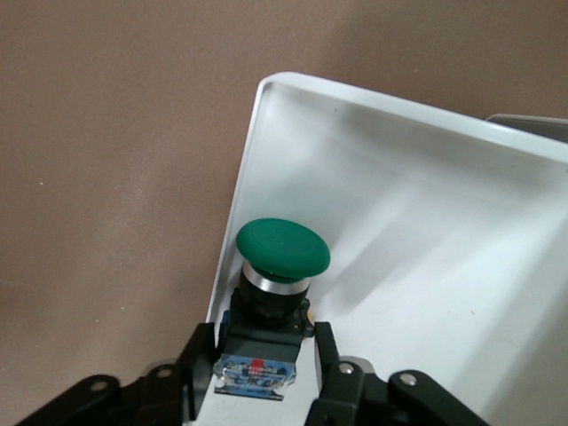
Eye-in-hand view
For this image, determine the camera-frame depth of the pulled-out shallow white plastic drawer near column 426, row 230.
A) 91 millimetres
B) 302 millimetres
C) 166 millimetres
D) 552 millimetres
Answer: C
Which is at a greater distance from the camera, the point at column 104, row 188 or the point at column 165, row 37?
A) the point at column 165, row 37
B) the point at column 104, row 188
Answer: B
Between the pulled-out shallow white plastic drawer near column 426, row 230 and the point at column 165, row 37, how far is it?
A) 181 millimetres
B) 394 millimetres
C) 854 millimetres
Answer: A
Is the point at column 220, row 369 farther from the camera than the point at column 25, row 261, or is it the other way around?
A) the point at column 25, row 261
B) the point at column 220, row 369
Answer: A
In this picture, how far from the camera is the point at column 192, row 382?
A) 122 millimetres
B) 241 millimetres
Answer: A
